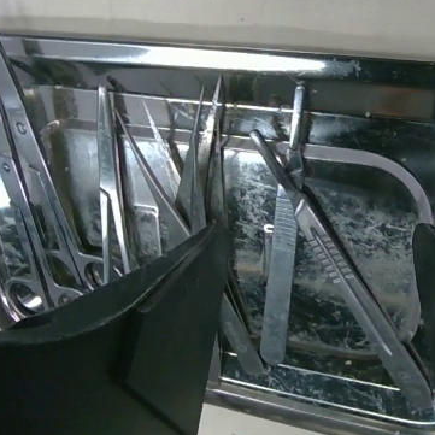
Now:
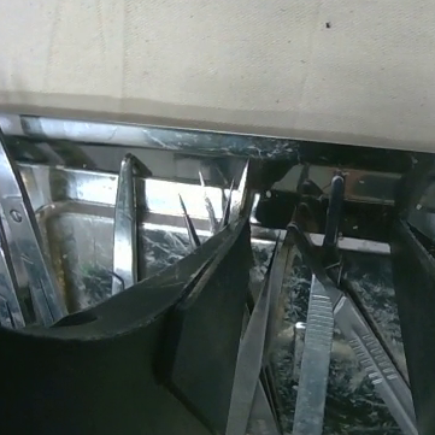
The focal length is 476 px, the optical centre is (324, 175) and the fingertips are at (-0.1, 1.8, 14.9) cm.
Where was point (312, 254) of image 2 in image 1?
[277, 163]
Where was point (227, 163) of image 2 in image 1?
[203, 75]
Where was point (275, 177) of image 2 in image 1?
[243, 90]
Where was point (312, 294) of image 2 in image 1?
[277, 199]
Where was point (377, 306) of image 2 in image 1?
[334, 210]
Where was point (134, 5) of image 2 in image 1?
out of view
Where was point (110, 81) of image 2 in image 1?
[99, 4]
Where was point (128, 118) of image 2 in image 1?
[116, 38]
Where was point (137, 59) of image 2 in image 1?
out of view
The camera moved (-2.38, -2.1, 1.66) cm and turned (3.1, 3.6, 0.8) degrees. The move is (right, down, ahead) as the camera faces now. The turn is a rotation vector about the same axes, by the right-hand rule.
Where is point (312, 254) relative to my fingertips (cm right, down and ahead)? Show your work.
Match in image 1: (277, 163)
Lens distortion: small
Without the rotation = (277, 163) rotated by (-3.1, -3.6, -0.8) degrees = (247, 190)
Disparity in x = 247 - 312 = -65 px
Pixels from centre = 247 - 324 = -77 px
Depth = (focal length * move right - pixels from centre * move ahead) / disparity = (476 * (-2.38) - (-77) * 1.66) / (-65) = (-1132.88 - (-127.82)) / (-65) = -1005.06 / (-65) = 15.5 cm
Right of the camera = (x - centre x) * depth / focal length = (312 - 324) * 15.5 / 476 = -0.4 cm
Down from the camera = (y - centre y) * depth / focal length = (254 - 175) * 15.5 / 476 = 2.6 cm
From the fingertips = (right, down, depth) - fingertips = (-0.4, 2.6, 15.5) - (-0.1, 1.8, 14.9) = (-0.3, 0.8, 0.6) cm
If I closed now, would that point be between the fingertips? yes
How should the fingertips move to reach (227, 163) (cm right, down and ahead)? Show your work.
Match in image 1: (203, 75)
Lens distortion: small
Without the rotation = (203, 75) rotated by (-3.1, -3.6, -0.8) degrees = (171, 102)
Disparity in y = 102 - 163 = -61 px
Pixels from centre = 102 - 175 = -73 px
Depth = (focal length * move down - pixels from centre * move ahead) / disparity = (476 * (-2.1) - (-73) * 1.66) / (-61) = (-999.6 - (-121.18)) / (-61) = -878.42 / (-61) = 14.4 cm
Right of the camera = (x - centre x) * depth / focal length = (227 - 324) * 14.4 / 476 = -2.9 cm
Down from the camera = (y - centre y) * depth / focal length = (163 - 175) * 14.4 / 476 = -0.4 cm
From the fingertips = (right, down, depth) - fingertips = (-2.9, -0.4, 14.4) - (-0.1, 1.8, 14.9) = (-2.8, -2.2, -0.5) cm
If I closed now, would that point be between the fingertips? maybe
